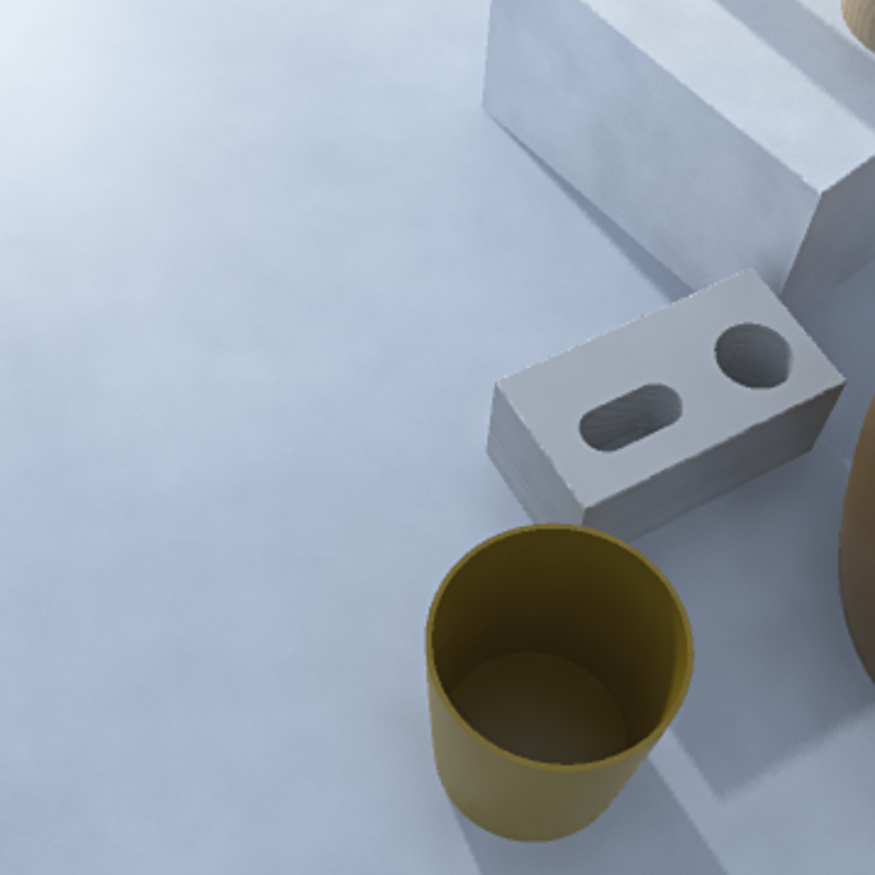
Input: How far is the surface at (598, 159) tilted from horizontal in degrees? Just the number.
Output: 90
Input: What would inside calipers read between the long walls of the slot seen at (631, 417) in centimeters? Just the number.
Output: 1.6
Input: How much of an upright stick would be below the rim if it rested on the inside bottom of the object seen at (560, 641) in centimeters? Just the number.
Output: 6.9
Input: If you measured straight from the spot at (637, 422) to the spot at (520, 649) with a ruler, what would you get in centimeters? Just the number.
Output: 8.6
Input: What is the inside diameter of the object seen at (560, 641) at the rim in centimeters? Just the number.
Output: 6.4
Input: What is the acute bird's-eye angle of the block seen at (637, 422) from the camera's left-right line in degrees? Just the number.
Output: 29
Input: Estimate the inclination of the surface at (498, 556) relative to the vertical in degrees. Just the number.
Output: 3
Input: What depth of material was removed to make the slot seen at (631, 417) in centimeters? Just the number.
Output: 2.8
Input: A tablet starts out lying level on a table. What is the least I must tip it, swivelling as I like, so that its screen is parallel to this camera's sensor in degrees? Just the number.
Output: 33
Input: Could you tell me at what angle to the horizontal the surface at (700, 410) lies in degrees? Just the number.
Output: 0
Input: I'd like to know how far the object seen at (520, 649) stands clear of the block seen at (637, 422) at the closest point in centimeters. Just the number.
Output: 2.8
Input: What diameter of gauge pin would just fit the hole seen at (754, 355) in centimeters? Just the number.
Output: 2.6
